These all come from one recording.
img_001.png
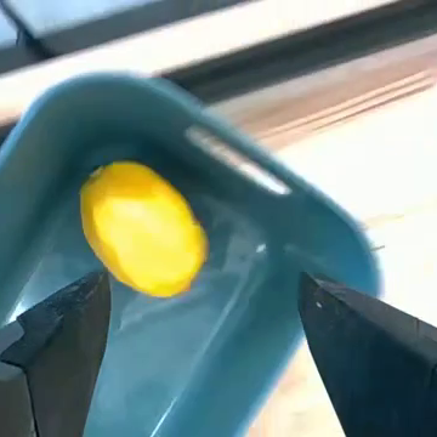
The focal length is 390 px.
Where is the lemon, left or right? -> left
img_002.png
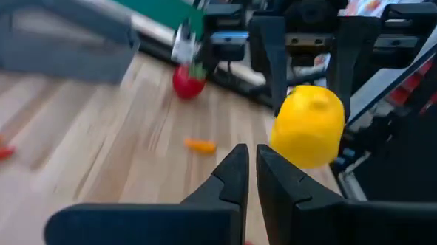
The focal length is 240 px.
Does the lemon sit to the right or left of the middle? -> right
